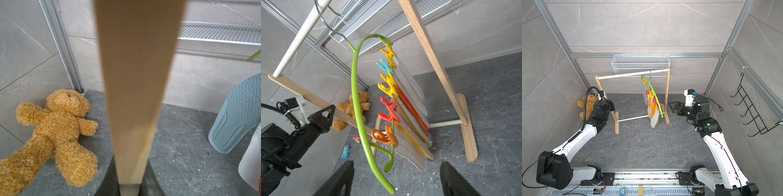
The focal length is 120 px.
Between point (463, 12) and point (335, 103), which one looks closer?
point (463, 12)

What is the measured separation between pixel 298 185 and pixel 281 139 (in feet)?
1.625

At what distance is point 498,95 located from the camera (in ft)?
1.188

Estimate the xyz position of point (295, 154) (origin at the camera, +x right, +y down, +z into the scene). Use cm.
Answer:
(-26.9, 14.8, 34.6)

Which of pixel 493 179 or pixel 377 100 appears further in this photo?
pixel 377 100

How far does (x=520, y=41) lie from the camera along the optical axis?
374 millimetres

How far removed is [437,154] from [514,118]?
24.7cm

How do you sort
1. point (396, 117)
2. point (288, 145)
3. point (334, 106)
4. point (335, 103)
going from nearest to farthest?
point (396, 117) < point (288, 145) < point (334, 106) < point (335, 103)

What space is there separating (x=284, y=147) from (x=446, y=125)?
50.2 centimetres

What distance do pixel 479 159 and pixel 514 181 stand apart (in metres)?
0.073

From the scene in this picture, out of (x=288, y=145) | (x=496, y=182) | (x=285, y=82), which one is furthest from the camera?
(x=285, y=82)

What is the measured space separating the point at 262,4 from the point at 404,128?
87.5cm

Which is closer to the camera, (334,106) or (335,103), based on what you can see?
(334,106)

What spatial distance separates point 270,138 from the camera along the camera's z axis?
311 millimetres

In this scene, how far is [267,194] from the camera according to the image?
0.310m

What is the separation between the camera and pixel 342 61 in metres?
0.850

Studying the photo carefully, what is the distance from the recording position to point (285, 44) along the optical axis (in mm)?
665

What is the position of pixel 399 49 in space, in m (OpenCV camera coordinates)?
(0.040, -0.224, 0.576)

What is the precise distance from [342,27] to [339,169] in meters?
0.577

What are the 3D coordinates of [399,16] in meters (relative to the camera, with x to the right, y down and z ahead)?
(0.029, -0.279, 0.433)

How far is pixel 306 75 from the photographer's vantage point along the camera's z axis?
2.355ft

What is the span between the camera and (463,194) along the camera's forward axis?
61mm

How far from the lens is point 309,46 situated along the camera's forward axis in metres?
0.738
